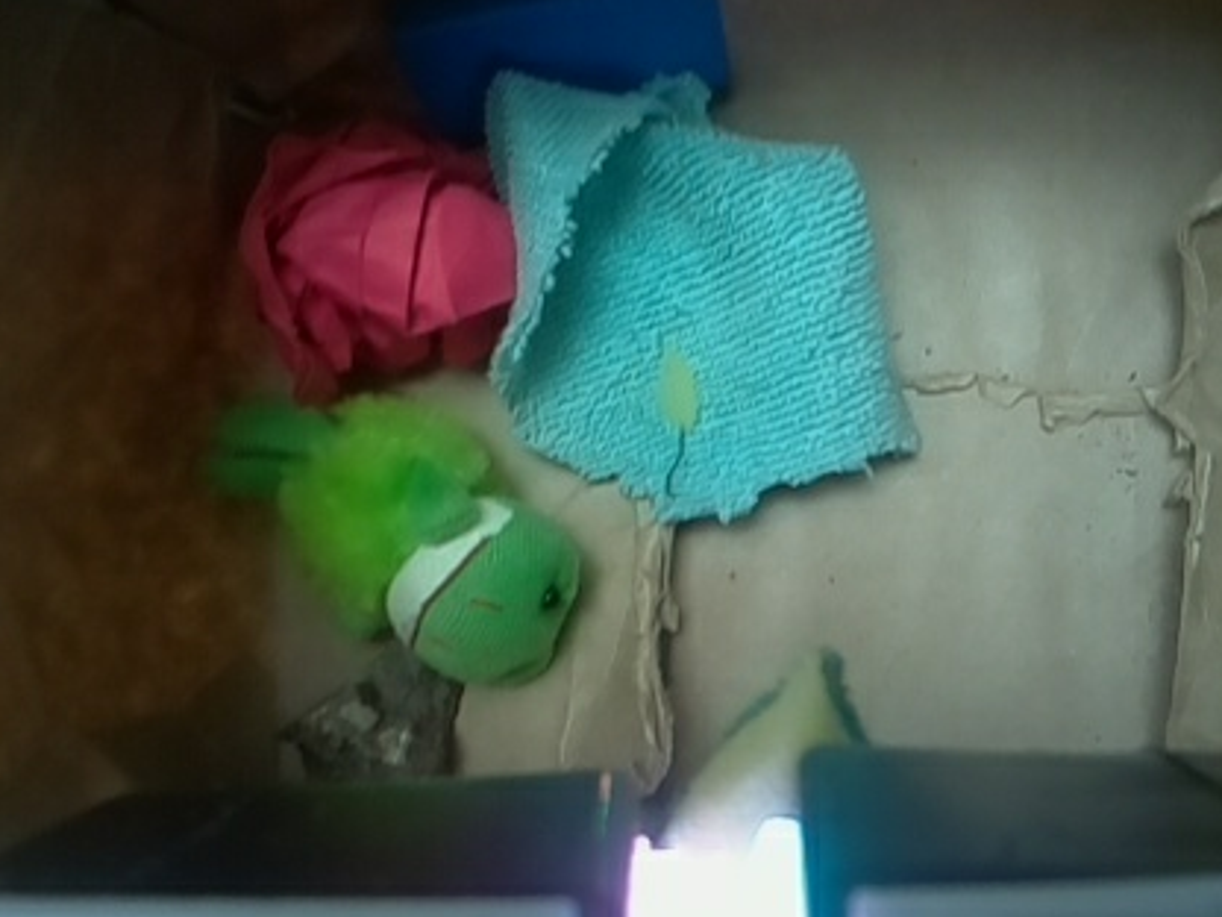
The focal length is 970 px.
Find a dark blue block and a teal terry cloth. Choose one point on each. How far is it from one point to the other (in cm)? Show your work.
Dark blue block: pixel (565, 13), depth ≈ 16.6 cm
Teal terry cloth: pixel (712, 310), depth ≈ 18.4 cm
Gap across the image ≈ 5.5 cm
Depth gap = 18.4 − 16.6 = 1.8 cm
Distance = √(gap across the image² + depth gap²) = √(5.5² + 1.8²) = 5.8 cm
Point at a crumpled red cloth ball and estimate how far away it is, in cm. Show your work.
Position in the image: (377, 254)
Opposite edges: (249, 281), (509, 219)
Span in pixels = √((509 − 249)² + (281 − 219)²) = 267 px
Physical span ≈ 4.7 cm
Depth = focal length × physical span / span in pixels = 970 × 4.7 / 267 = 17.1 cm
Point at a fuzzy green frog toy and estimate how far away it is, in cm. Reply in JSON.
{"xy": [439, 568], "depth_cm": 17.0}
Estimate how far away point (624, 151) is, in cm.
17.6
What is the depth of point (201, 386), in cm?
17.4
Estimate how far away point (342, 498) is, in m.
0.174
